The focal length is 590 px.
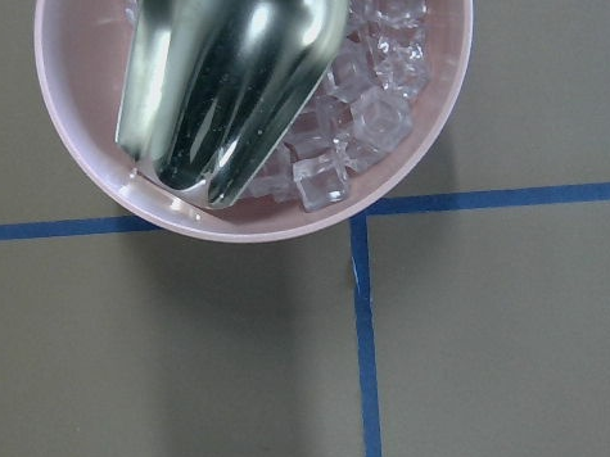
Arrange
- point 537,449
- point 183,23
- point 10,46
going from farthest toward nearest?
point 10,46
point 537,449
point 183,23

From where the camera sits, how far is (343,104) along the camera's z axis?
31.0 cm

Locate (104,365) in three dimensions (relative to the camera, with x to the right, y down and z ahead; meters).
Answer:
(-0.123, 0.084, 0.360)

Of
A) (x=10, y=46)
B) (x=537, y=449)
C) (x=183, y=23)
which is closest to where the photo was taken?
(x=183, y=23)

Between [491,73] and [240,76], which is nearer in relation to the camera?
[240,76]

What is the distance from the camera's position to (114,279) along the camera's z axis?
0.362 metres

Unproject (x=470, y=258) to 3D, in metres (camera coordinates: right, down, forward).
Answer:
(0.095, 0.017, 0.348)

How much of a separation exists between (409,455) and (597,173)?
7.60 inches

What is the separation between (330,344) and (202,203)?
118mm

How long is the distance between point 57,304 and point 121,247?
5.5 cm

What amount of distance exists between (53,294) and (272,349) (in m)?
0.142

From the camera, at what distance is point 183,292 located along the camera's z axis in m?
0.358

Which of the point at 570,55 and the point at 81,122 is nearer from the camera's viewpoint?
the point at 81,122

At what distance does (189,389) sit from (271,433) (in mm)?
55

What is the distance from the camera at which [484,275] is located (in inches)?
13.65

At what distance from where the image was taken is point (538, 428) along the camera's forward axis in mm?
341

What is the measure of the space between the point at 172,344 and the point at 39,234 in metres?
0.111

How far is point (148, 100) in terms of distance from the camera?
0.287 meters

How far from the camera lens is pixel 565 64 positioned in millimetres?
349

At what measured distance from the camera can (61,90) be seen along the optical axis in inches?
10.96

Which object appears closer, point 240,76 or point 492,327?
point 240,76

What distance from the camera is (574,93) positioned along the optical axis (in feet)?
1.141

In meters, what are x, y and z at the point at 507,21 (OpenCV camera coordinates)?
(0.118, -0.121, 0.353)
